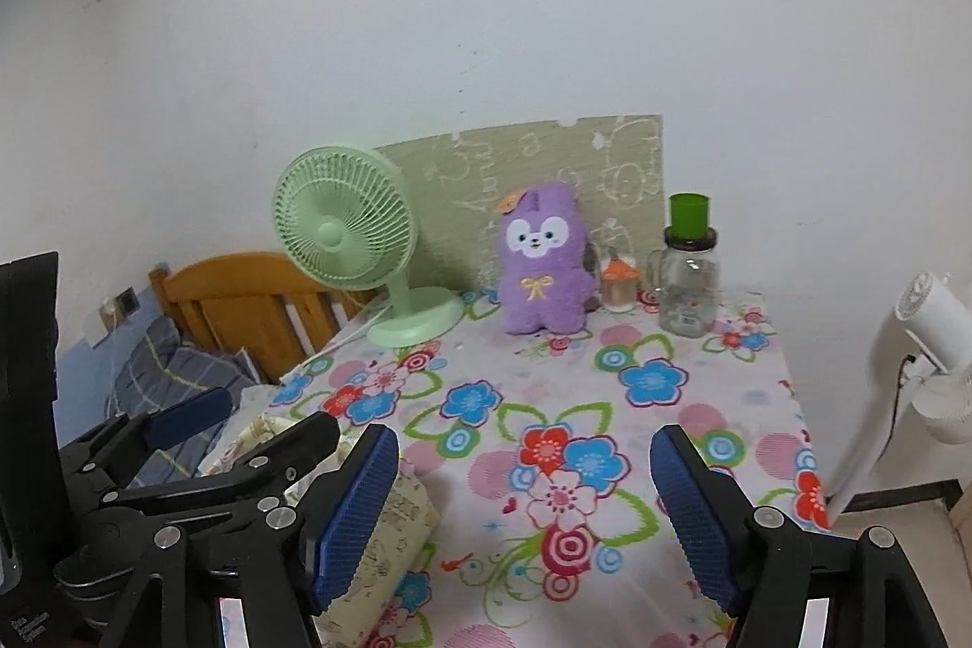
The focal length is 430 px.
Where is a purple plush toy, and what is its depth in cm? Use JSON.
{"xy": [547, 282], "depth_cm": 58.9}
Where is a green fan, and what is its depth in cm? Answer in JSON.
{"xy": [344, 217], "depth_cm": 49.7}
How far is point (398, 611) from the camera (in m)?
0.286
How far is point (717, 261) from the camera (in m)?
0.510
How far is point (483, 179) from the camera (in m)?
0.669
